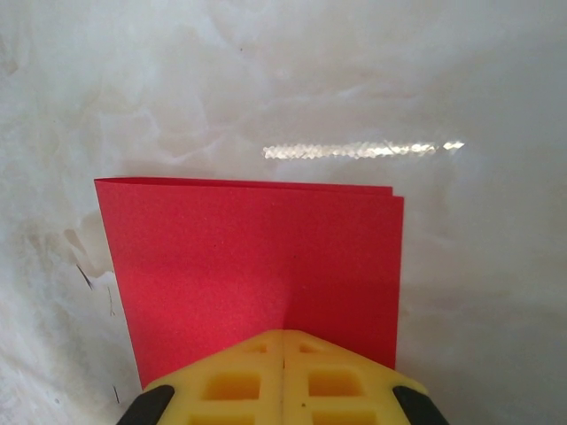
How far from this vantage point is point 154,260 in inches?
4.27

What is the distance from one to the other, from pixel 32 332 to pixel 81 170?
122 millimetres

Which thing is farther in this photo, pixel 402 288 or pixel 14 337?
pixel 14 337

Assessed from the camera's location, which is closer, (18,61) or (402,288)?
(402,288)

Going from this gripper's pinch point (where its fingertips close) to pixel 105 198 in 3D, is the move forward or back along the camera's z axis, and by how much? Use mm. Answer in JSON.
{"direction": "forward", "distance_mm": 22}

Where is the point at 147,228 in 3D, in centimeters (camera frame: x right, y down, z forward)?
(-4.2, 0.4, 10.6)

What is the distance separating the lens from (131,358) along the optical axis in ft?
0.455

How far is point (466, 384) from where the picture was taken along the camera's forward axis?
7.1cm

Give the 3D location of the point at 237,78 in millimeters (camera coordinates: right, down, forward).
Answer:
(-11, -32, 81)

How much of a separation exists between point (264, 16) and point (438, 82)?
1.54 inches

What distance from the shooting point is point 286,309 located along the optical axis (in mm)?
88

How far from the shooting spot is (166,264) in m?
0.106

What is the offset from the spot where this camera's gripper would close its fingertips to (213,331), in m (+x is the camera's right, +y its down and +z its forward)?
(-0.022, -0.001, 0.011)

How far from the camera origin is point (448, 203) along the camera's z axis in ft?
0.210

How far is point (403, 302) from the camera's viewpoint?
0.073m

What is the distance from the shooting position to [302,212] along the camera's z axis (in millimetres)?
78

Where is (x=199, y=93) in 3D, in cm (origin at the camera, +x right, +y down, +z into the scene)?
(-2.1, -3.1, 8.8)

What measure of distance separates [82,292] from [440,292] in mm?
141

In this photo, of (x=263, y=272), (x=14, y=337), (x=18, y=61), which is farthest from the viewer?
(x=14, y=337)

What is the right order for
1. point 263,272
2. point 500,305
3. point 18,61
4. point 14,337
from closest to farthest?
point 500,305, point 263,272, point 18,61, point 14,337

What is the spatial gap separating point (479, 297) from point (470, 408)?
0.025 m

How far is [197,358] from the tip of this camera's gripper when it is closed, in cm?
3.6

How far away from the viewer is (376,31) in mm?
63

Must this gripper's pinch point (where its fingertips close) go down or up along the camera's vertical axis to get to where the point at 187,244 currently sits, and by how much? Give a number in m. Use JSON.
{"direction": "up", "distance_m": 0.027}

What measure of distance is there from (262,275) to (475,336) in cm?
4.8

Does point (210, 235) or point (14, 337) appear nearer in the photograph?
point (210, 235)
